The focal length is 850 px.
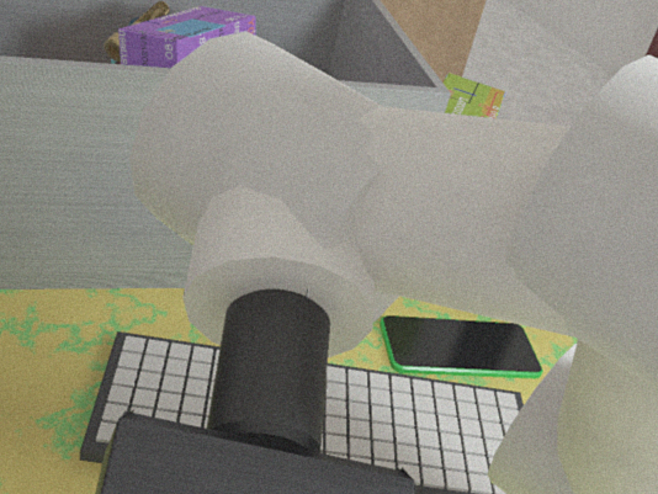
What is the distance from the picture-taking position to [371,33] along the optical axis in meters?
0.894

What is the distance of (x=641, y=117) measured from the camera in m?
0.266

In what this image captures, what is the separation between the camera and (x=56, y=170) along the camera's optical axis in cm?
68.8

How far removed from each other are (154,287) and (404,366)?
24.2 cm

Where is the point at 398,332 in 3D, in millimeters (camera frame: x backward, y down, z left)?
(-797, 80, -65)

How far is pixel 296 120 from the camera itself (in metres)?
0.338

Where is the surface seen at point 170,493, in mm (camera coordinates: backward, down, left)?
(-268, 78, 50)

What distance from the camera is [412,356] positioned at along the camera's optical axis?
0.773 metres

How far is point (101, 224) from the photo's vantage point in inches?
28.81

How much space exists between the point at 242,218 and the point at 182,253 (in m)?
0.459

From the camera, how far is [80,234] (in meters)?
0.733

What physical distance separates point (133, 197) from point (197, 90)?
1.266 feet

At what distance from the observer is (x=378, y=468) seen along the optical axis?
30.1 centimetres

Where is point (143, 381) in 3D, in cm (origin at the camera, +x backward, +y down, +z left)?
(-67.2, 10.6, 14.7)

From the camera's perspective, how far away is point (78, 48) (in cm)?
93.0
